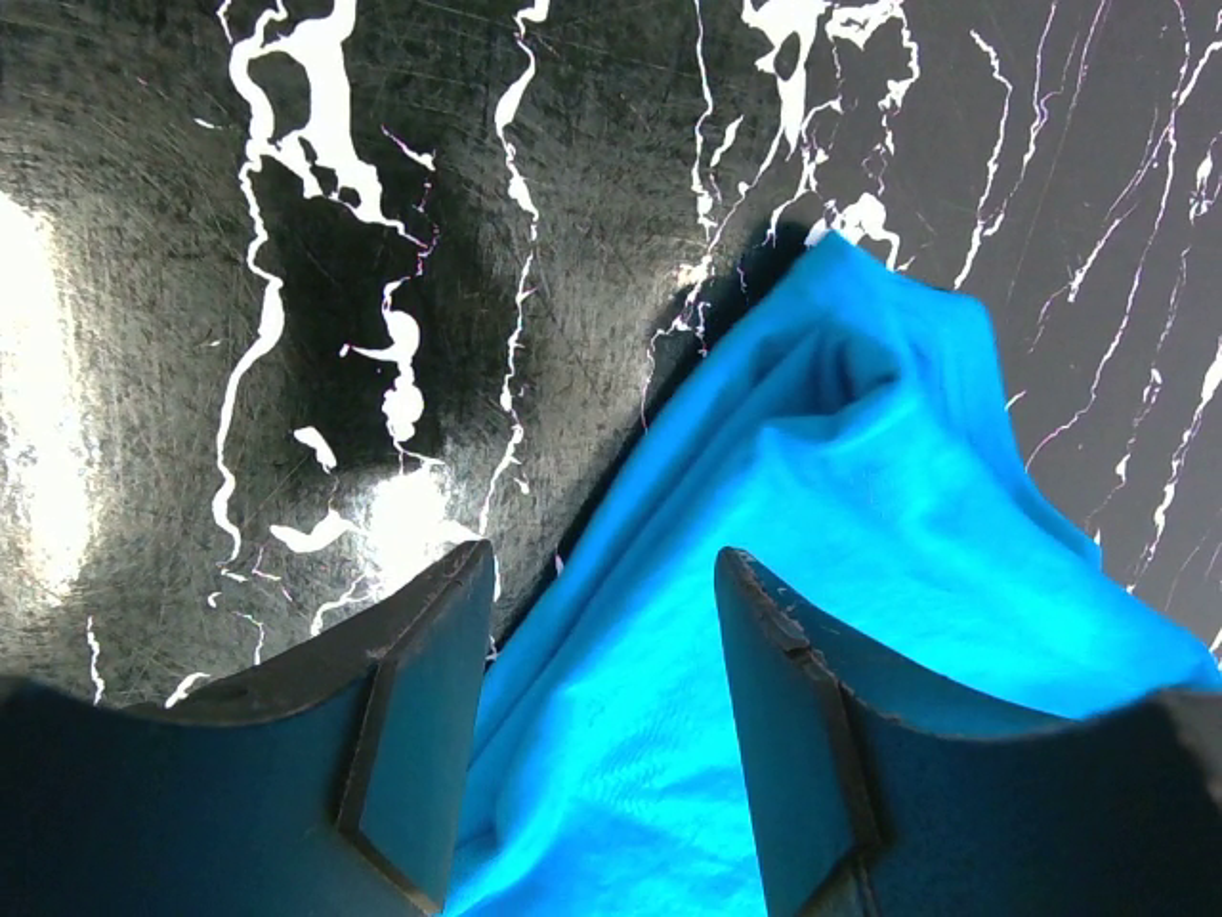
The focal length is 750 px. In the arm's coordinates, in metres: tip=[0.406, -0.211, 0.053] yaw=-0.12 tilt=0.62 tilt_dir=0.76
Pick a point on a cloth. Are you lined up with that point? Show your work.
Cloth: at (837, 440)
Going straight down, the gripper lands at: (538, 486)
Gap right in the image ≈ 0.072 m
Gap up in the image ≈ 0.009 m
Image right, in the arm's axes = (cos(yaw), sin(yaw)) = (cos(-0.12), sin(-0.12)) = (0.993, -0.120)
Image up, in the arm's axes = (-sin(yaw), cos(yaw)) = (0.120, 0.993)
Move = gap right × image right + gap up × image up = 0.072 × (0.993, -0.120) + 0.009 × (0.120, 0.993) = (0.073, 0.000) m
Goal = tip + move = (0.406, -0.211) + (0.073, 0.000) = (0.479, -0.211) m
Distance to move = √(0.073² + 0.000²) = 0.073 m
Lined up (within 0.02 m)? 0.073 ≥ 0.02, so no
